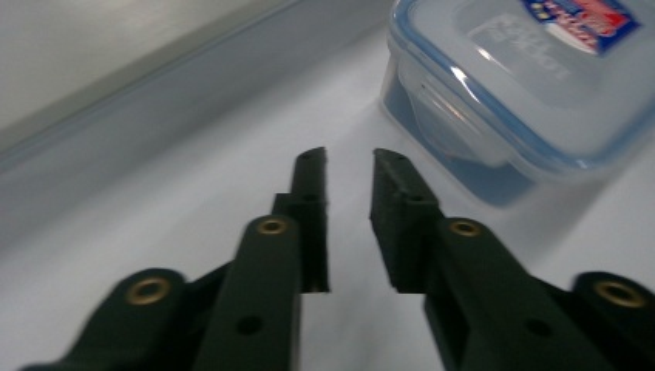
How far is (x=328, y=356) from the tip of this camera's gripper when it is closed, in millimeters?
56

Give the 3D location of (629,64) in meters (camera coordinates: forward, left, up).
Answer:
(0.118, -0.108, 0.043)

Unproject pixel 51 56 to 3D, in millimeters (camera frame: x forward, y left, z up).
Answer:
(152, 126, 59)

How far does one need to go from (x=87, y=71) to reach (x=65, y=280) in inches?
3.59

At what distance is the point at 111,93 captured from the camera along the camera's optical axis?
0.517ft

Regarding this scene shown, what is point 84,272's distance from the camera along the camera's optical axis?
125mm

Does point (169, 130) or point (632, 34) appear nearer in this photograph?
point (632, 34)

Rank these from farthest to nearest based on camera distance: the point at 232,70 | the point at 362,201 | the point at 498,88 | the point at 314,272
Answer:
the point at 232,70 > the point at 362,201 > the point at 498,88 > the point at 314,272

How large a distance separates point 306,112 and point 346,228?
63 millimetres

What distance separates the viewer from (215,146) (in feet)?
0.507

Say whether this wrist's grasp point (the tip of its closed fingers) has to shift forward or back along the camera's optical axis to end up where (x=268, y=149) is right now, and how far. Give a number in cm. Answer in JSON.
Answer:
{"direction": "forward", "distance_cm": 4.4}

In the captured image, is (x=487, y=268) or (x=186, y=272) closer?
(x=487, y=268)

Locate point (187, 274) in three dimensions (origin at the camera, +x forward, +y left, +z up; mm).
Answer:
(128, 53, -34)

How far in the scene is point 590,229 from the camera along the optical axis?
150mm

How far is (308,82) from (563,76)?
0.365 ft

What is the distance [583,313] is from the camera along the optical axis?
2.37 inches

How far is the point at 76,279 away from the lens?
0.124 meters

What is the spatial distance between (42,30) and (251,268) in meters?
0.178

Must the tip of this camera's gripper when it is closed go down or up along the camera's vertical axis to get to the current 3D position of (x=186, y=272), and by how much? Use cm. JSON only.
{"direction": "down", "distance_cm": 2.7}

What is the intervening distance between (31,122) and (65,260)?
0.202 feet

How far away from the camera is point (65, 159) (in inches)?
5.73

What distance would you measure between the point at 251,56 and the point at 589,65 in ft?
0.494

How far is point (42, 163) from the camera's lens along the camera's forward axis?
144 mm

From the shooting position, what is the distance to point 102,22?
6.45 inches

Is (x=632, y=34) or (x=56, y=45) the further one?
(x=56, y=45)

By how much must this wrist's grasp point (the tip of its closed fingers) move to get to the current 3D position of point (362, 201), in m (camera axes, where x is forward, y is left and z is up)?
(0.035, -0.005, -0.001)

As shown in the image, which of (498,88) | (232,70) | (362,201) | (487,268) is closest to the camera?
(487,268)
